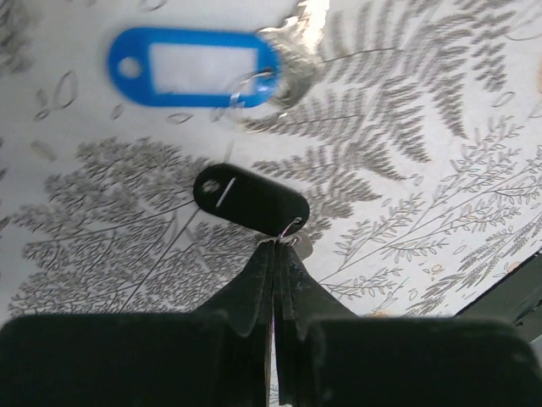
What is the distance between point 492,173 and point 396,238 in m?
0.055

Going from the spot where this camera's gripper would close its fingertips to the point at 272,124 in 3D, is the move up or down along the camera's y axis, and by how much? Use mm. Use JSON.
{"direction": "up", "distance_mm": 48}

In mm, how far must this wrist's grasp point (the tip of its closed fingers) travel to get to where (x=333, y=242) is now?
34

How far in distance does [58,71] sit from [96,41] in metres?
0.014

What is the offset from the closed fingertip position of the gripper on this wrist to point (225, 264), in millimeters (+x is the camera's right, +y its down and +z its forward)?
(-23, 7, 13)

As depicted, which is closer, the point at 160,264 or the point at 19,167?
the point at 19,167

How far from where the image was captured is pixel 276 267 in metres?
0.110

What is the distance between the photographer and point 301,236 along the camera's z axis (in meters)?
0.162

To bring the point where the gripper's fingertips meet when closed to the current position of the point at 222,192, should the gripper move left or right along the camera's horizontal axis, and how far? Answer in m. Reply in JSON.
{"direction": "left", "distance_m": 0.021}

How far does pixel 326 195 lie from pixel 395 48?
6.1 centimetres

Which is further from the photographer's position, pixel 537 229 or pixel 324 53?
pixel 537 229

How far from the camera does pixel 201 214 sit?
0.467 ft

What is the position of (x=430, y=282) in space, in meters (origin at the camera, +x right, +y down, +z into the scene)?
(0.096, 0.048, 0.215)

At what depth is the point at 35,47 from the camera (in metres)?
0.097

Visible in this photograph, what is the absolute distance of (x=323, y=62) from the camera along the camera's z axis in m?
0.118

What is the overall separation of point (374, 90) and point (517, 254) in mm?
166

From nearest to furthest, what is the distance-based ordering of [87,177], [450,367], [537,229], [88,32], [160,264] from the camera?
1. [450,367]
2. [88,32]
3. [87,177]
4. [160,264]
5. [537,229]

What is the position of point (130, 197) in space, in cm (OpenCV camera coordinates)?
(-4.9, -0.2, 13.0)

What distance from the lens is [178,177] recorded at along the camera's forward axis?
13.0cm

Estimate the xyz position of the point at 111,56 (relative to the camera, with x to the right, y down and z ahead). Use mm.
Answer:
(-44, -40, 101)

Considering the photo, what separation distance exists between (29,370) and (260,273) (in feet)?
0.250

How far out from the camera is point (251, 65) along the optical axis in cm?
11.1

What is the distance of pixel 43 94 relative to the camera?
0.340 ft

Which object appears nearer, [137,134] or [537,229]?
[137,134]

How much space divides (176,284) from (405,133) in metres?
0.116

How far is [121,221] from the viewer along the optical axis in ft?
0.444

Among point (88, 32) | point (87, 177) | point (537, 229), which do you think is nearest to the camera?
point (88, 32)
